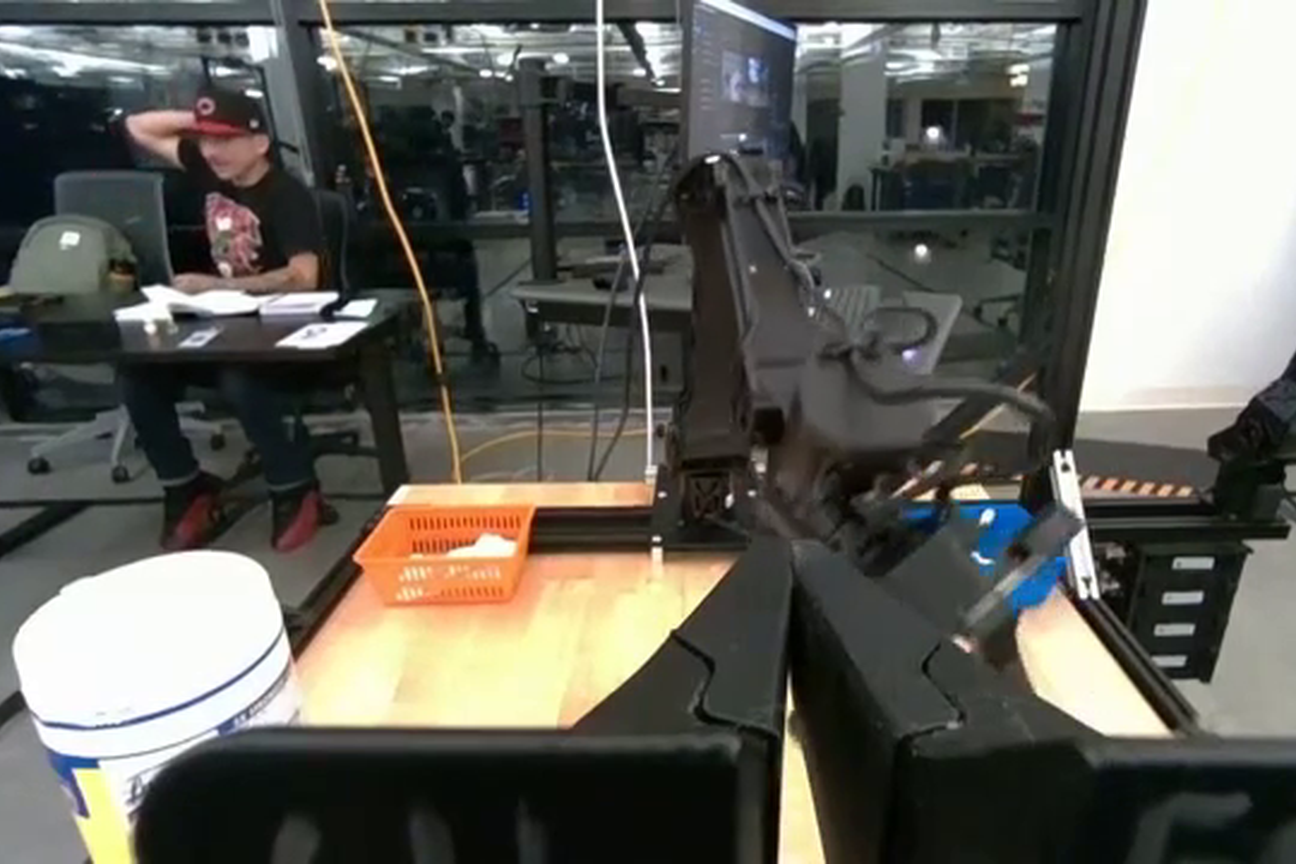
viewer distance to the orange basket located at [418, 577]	0.748 metres.
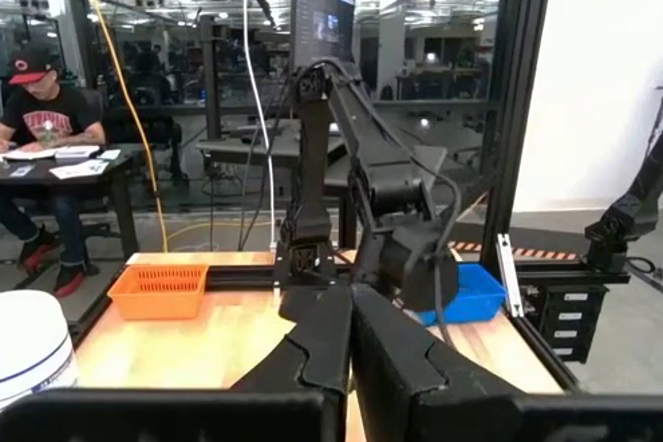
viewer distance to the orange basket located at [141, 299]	0.730 metres.
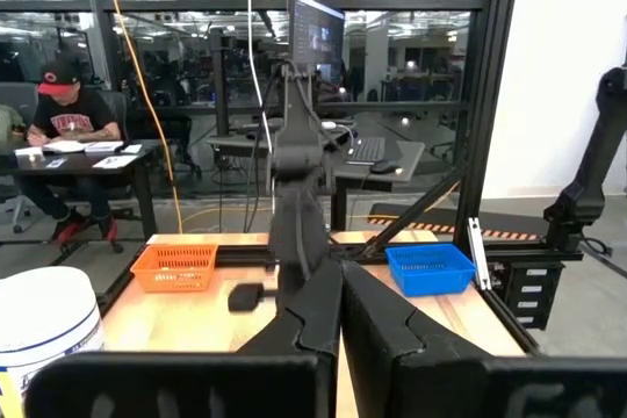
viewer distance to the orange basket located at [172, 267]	0.812 metres.
